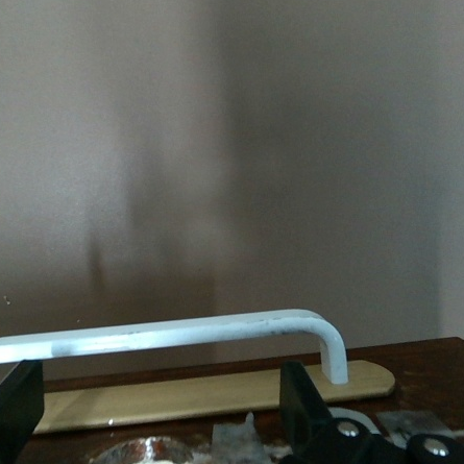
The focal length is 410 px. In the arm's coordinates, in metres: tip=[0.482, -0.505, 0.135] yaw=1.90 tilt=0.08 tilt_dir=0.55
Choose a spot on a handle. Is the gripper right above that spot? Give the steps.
Handle: pixel (148, 344)
Going straight down, the gripper lands at: (170, 268)
Error right in the image ≈ -0.006 m
Error up in the image ≈ 0.007 m, after correcting for the viewing angle (in raw pixels, the point is below the landing spot)
Image right, in the arm's axes = (cos(yaw), sin(yaw)) = (cos(1.90), sin(1.90)) = (-0.323, 0.946)
Image up, in the arm's axes = (-sin(yaw), cos(yaw)) = (-0.946, -0.323)
Move = error right × image right + error up × image up = -0.006 × (-0.323, 0.946) + 0.007 × (-0.946, -0.323) = (-0.005, -0.008) m
Goal = tip + move = (0.482, -0.505) + (-0.005, -0.008) = (0.477, -0.513) m
Length of the move = √((-0.005)² + (-0.008)²) = 0.009 m
Lined up (within 0.02 m)? 0.009 < 0.02, so yes
